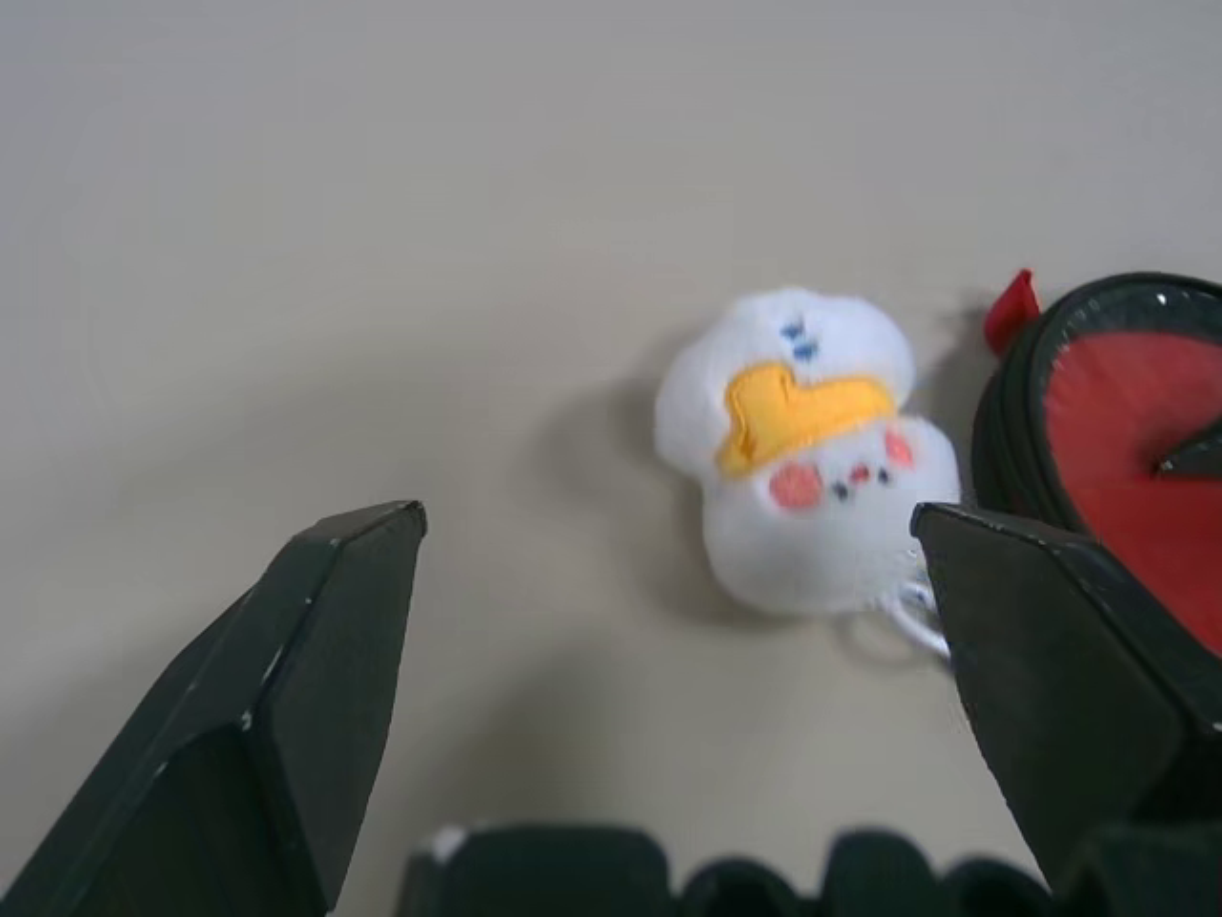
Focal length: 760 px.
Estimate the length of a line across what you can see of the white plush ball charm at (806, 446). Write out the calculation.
Actual size ≈ 6.5 cm
Edges: (790, 614), (822, 294)
Size in pixels = sqrt((822 - 790)^2 + (614 - 294)^2) = 322 px
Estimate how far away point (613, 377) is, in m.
0.17
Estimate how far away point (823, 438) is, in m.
0.14
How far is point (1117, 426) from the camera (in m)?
0.18
